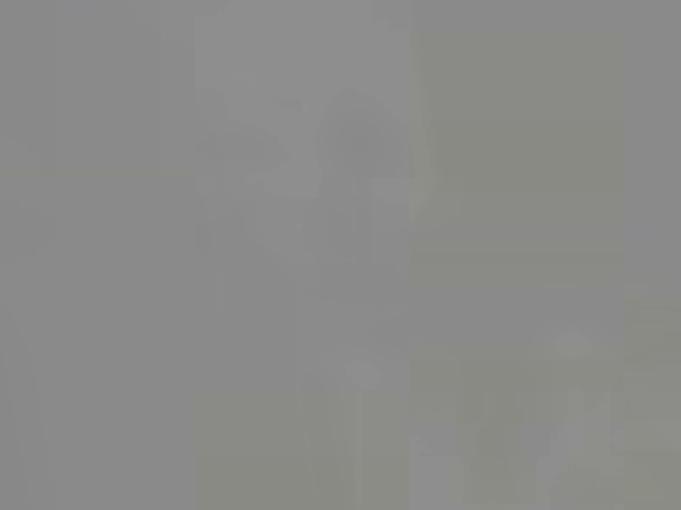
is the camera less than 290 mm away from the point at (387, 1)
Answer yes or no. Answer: no
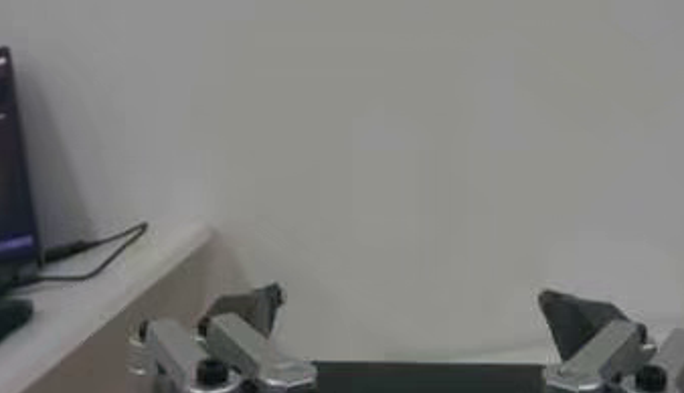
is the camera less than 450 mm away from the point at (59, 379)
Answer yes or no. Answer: no
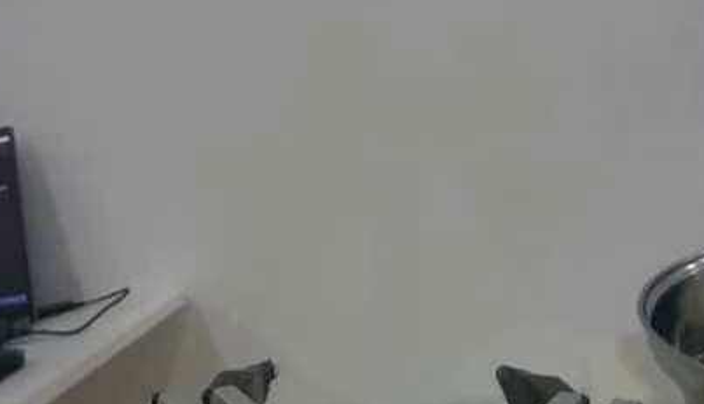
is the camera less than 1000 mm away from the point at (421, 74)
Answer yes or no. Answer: yes
